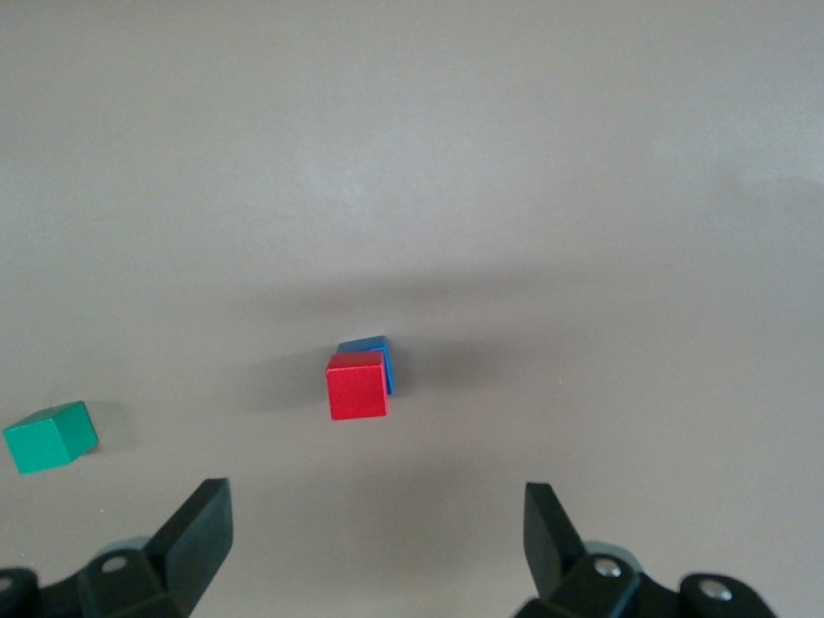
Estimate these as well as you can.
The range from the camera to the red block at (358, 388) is 43.0 cm.
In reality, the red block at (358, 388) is 5.0 cm wide.
